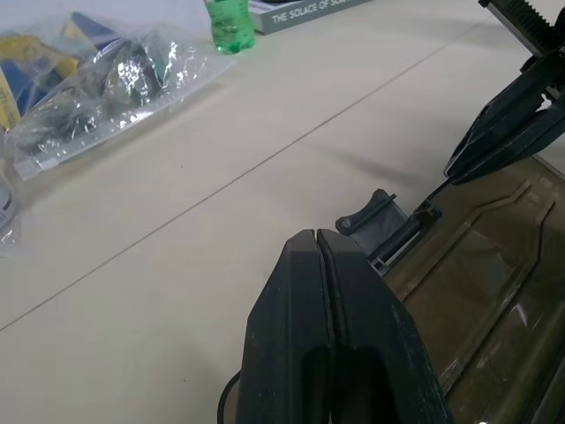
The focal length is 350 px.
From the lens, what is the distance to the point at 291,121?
0.335 m

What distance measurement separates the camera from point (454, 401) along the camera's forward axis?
0.463 ft

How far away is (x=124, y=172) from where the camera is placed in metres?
0.311

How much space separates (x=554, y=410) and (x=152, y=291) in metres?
0.202

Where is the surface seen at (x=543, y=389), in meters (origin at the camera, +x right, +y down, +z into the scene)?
(0.111, 0.075, 0.144)

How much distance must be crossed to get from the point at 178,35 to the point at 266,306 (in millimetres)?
408

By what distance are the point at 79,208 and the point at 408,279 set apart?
0.829 feet

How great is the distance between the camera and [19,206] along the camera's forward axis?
0.954ft

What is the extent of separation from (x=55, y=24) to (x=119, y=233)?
363 mm

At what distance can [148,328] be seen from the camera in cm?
18.8

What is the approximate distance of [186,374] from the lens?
0.541 ft

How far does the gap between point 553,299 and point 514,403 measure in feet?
0.200

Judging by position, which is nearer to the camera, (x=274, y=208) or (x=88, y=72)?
(x=274, y=208)

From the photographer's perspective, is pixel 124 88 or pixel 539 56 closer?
pixel 539 56

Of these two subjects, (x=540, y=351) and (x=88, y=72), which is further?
(x=88, y=72)

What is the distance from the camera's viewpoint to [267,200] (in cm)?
25.2

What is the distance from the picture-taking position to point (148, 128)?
36.8 cm

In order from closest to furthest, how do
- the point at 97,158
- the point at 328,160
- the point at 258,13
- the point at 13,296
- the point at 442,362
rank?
the point at 442,362
the point at 13,296
the point at 328,160
the point at 97,158
the point at 258,13

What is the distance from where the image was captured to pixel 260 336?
0.061m

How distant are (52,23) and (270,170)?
0.387m

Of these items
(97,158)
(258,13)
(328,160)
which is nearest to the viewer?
(328,160)

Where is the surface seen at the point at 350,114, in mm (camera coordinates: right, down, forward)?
(66, -93, 329)

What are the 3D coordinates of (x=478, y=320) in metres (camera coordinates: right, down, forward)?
(0.098, 0.054, 0.171)
